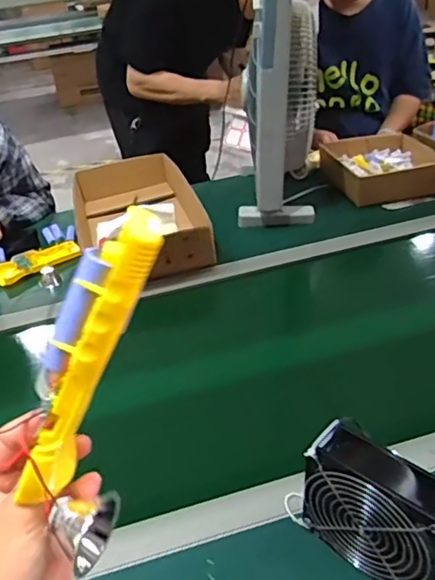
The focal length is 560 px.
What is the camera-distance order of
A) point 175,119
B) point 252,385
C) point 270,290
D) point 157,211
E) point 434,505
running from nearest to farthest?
point 434,505
point 252,385
point 157,211
point 270,290
point 175,119

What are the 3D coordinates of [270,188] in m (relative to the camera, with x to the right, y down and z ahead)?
(0.097, -0.192, 1.056)

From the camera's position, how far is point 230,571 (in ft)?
1.75

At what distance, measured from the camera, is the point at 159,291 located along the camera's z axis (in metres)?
0.95

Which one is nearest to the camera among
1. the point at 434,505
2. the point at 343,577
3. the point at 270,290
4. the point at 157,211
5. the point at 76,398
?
the point at 76,398

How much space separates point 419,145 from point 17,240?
34.43 inches

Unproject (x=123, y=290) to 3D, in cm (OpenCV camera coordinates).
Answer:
(-4.3, 0.0, 25.4)

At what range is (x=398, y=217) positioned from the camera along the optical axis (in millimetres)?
1149

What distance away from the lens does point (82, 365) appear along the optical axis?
268mm

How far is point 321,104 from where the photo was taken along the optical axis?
1.64 metres

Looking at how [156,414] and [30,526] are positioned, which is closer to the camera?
[30,526]

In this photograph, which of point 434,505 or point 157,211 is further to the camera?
point 157,211

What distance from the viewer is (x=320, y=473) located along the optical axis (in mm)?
501

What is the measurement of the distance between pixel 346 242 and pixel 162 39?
792mm

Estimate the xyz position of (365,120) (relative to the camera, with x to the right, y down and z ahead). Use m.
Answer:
(0.427, -0.497, 1.661)

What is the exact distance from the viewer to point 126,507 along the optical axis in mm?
832

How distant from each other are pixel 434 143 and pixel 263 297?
484 mm

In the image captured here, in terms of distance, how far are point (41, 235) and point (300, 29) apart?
63.2 centimetres

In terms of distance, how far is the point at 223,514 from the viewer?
58.7 centimetres

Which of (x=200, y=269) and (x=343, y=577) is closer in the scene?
(x=343, y=577)

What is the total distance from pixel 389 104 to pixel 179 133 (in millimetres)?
641

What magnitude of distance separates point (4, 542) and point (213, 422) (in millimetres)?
549

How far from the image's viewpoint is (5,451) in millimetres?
319
